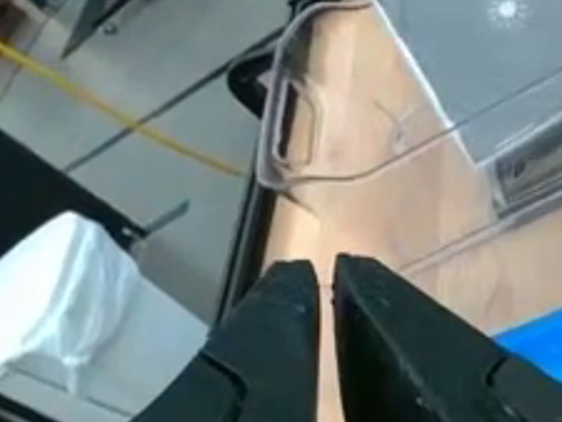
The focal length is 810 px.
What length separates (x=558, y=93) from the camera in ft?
1.501

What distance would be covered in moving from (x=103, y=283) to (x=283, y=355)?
1.571 meters

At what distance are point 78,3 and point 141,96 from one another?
137.4 centimetres

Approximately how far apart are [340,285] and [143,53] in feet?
13.132

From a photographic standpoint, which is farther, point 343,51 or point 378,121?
point 343,51

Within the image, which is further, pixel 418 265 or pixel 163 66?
pixel 163 66

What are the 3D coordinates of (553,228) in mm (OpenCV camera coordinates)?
(142, 8, 433)

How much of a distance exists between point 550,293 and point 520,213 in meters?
0.059

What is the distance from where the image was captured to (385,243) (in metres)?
0.522

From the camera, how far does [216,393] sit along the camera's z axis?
0.070 meters

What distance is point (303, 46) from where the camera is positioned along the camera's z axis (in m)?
0.761

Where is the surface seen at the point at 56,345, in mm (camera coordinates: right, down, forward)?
(-406, 240, 1464)

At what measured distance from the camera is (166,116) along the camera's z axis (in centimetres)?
328.3

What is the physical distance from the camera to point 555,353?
1.173 ft

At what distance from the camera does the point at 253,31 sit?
10.263ft

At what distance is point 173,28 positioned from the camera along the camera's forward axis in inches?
151.35

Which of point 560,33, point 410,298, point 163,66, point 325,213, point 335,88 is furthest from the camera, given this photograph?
point 163,66

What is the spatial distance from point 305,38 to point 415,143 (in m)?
0.255

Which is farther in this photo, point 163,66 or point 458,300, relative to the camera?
point 163,66

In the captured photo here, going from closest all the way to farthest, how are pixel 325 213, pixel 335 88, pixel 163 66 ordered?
pixel 325 213 < pixel 335 88 < pixel 163 66

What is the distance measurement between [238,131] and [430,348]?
8.769 ft

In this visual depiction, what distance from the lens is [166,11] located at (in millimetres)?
4071

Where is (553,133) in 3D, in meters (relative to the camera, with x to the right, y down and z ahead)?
(0.153, -0.045, 0.463)
